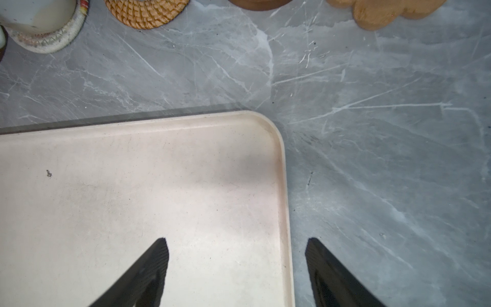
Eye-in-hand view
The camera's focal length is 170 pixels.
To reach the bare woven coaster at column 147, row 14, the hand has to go left.
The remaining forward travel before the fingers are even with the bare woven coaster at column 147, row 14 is 15.2 cm.
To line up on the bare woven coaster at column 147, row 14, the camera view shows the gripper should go up.
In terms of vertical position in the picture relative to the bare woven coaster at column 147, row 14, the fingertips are further down.
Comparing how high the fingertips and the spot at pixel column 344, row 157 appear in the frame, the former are lower.
